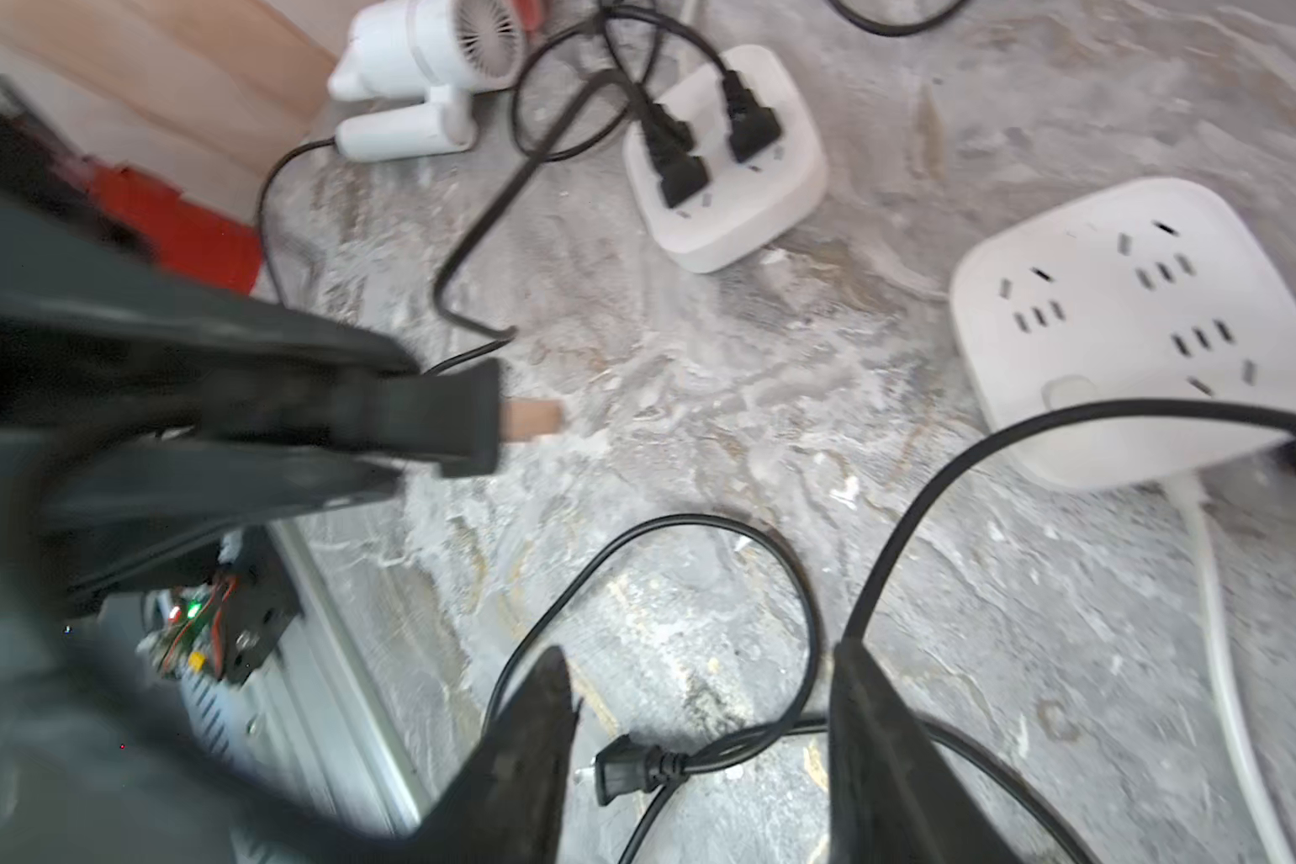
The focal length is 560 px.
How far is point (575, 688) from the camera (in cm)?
28.6
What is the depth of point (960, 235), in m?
0.262
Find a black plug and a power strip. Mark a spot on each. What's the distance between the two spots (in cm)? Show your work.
Black plug: at (636, 767), depth ≈ 24.4 cm
Power strip: at (759, 196), depth ≈ 27.6 cm
Difference across the image ≈ 24.5 cm
Depth difference = 27.6 − 24.4 = 3.2 cm
Total distance = √(difference across the image² + depth difference²) = √(24.5² + 3.2²) = 24.7 cm
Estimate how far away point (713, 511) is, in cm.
27.9
